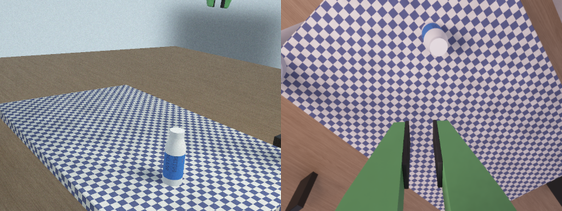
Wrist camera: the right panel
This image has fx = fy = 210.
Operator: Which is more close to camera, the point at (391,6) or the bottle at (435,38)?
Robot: the bottle at (435,38)
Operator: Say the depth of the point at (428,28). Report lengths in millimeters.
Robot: about 392 mm
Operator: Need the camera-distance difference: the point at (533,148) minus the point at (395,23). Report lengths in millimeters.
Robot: about 211 mm
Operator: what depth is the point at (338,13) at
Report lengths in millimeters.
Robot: about 417 mm
